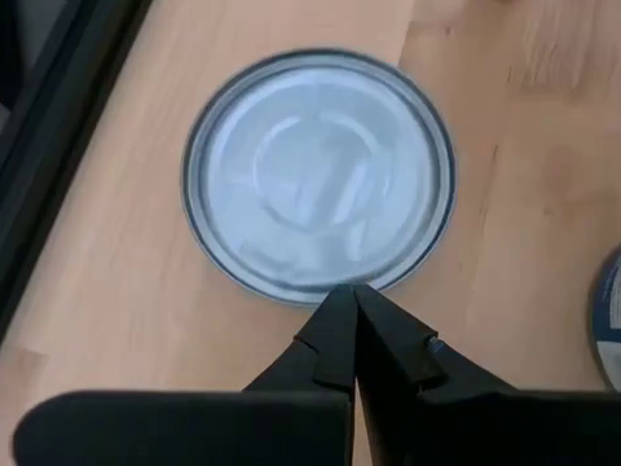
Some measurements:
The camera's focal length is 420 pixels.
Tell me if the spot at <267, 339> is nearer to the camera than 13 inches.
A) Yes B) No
A
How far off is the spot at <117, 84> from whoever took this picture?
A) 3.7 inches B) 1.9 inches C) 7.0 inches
C
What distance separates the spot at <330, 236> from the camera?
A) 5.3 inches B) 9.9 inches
A
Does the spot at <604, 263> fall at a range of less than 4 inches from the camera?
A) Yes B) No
B
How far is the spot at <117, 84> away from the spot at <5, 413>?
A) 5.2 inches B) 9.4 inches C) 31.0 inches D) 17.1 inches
A
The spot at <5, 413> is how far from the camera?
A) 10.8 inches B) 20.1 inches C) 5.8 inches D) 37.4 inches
C
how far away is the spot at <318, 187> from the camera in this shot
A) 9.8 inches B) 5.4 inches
B
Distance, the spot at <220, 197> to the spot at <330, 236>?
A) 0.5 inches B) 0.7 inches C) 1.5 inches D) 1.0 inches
C
